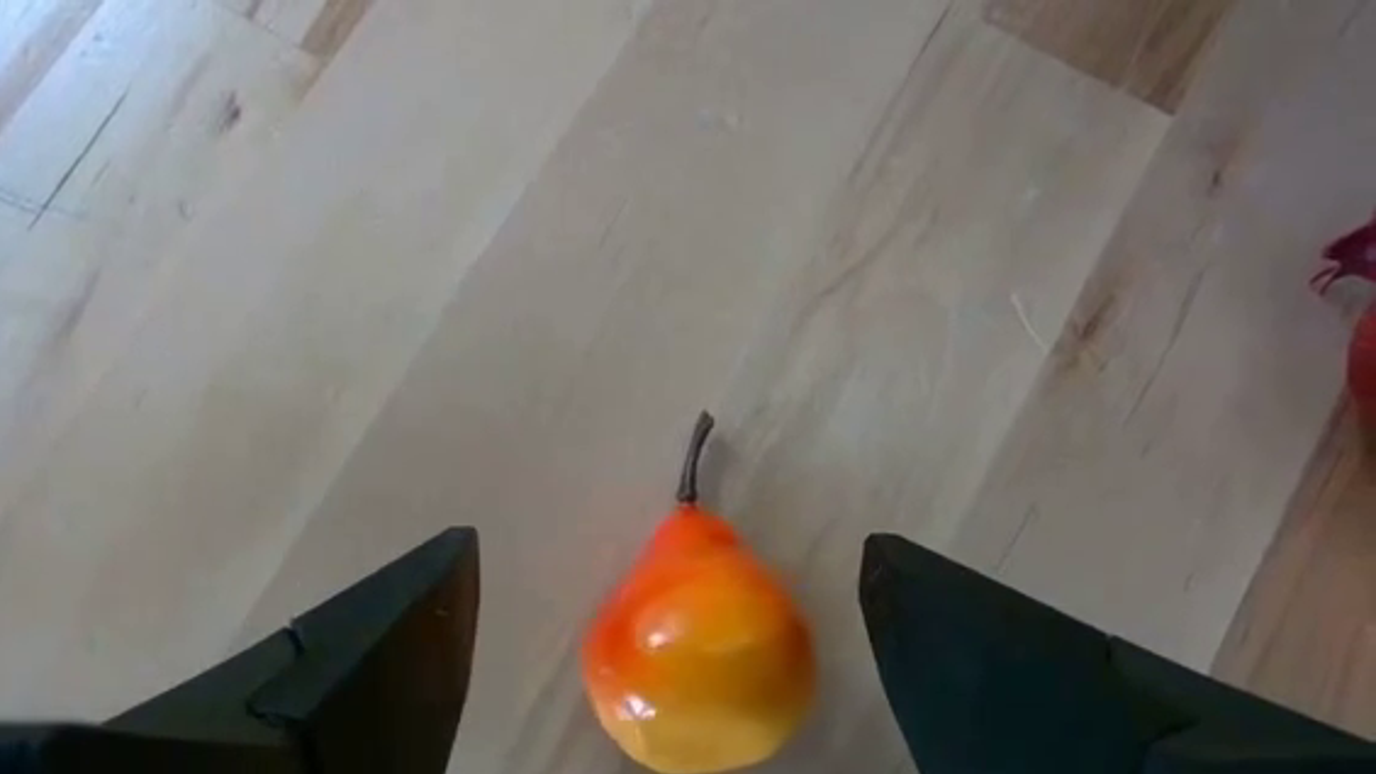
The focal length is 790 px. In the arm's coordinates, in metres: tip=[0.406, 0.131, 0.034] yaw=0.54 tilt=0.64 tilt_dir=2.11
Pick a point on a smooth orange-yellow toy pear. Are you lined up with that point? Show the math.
Smooth orange-yellow toy pear: pixel (702, 646)
Going straight down, the gripper lands at: (674, 581)
Gap right in the image ≈ 0.003 m
Gap up in the image ≈ -0.009 m
Image right, in the arm's axes = (cos(yaw), sin(yaw)) = (cos(0.54), sin(0.54)) = (0.858, 0.514)
Image up, in the arm's axes = (-sin(yaw), cos(yaw)) = (-0.514, 0.858)
Move = gap right * image right + gap up * image up = 0.003 * (0.858, 0.514) + (-0.009) * (-0.514, 0.858) = (0.007, -0.006) m
New position = tip + move = (0.406, 0.131) + (0.007, -0.006) = (0.413, 0.125) m
Length of the move = sqrt(0.007^2 + (-0.006)^2) = 0.009 m
Lined up (within 0.02 m)? 0.009 < 0.02, so yes
